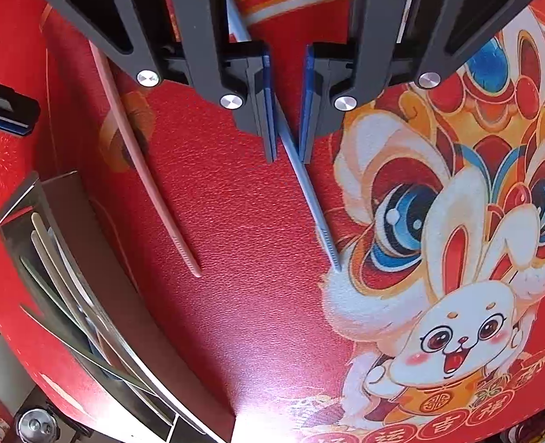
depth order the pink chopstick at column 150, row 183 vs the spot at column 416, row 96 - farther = The pink chopstick at column 150, row 183.
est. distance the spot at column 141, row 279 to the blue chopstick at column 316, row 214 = 12.9 cm.
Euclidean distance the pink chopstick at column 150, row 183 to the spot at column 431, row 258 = 17.0 cm.
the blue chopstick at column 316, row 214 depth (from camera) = 14.1 cm.
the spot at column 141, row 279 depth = 17.5 cm.
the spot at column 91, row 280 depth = 13.8 cm.
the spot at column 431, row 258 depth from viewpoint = 14.3 cm.
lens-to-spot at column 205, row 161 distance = 14.0 cm.
